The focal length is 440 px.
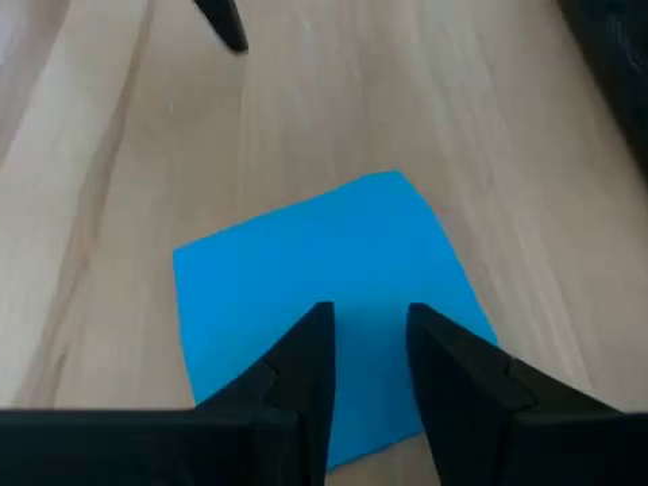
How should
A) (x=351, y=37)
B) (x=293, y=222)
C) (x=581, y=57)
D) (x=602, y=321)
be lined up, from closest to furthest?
(x=602, y=321) < (x=293, y=222) < (x=581, y=57) < (x=351, y=37)

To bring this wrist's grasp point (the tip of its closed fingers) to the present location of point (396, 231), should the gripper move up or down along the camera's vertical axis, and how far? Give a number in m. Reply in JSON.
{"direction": "up", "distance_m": 0.022}

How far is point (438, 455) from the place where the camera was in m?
0.083

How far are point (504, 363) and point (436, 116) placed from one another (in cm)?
10.5

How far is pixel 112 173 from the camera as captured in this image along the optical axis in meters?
0.158

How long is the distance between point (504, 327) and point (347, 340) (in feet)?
0.136

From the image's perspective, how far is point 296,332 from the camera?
84 mm

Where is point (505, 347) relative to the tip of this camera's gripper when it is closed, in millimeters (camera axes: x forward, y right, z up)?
(2, 36, -8)

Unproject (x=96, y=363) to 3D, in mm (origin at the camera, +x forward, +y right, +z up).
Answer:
(123, -65, -34)

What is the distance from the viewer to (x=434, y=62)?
0.546 feet

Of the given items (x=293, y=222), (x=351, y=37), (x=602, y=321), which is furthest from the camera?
(x=351, y=37)

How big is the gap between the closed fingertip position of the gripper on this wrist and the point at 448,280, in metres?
0.027

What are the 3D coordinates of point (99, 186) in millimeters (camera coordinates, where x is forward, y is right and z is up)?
(156, -81, 20)

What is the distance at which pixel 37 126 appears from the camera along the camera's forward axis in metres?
0.176

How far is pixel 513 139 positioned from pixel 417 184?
3.7cm

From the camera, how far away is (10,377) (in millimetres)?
124

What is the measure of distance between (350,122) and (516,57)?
0.226 feet

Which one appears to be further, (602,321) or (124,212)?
(124,212)

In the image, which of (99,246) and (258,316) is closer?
(258,316)

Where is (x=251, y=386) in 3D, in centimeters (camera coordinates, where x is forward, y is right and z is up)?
(6.3, -1.0, -2.1)

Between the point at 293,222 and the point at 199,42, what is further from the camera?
the point at 199,42

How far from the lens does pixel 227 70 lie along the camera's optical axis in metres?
0.178

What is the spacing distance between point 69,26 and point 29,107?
0.055m

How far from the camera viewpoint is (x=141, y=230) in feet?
0.473

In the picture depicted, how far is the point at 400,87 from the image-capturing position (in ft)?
0.532

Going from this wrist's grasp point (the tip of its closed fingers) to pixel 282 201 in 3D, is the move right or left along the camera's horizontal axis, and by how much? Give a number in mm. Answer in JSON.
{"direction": "left", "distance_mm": 25}

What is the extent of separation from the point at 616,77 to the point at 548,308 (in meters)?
0.088
